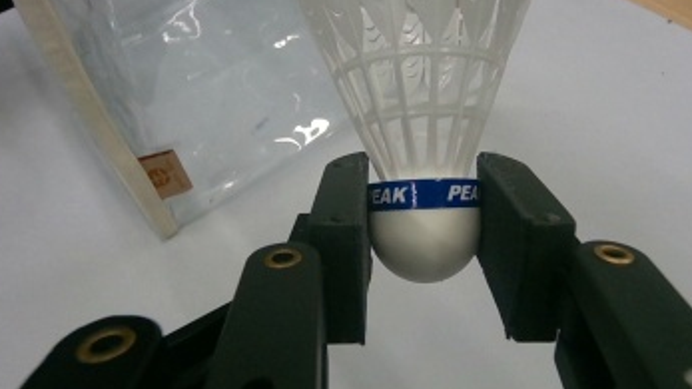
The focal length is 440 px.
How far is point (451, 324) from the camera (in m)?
0.222
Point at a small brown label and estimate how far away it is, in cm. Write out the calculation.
Position in the image: (162, 164)
Endpoints: (151, 180), (182, 165)
Span in pixels = √((182 - 151)² + (180 - 165)²) = 34 px
True span ≈ 1.7 cm
Depth = focal length × true span / span in pixels = 440 × 1.7 / 34 = 22.0 cm
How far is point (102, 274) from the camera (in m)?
0.247
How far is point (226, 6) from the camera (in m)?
0.362
